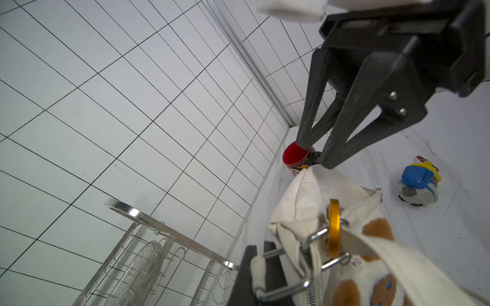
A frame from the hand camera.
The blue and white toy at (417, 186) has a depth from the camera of 33.6 cm.
